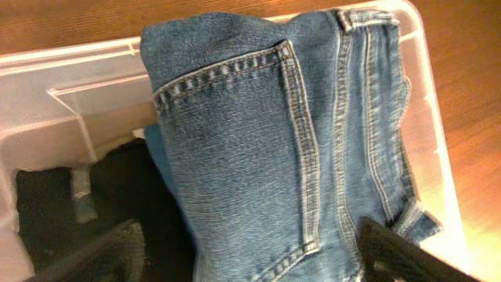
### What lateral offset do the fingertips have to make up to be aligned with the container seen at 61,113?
left by 17.6 cm

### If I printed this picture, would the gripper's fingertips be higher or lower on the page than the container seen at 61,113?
lower

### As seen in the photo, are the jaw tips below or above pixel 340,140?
below

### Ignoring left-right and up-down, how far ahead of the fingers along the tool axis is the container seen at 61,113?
approximately 15.1 cm

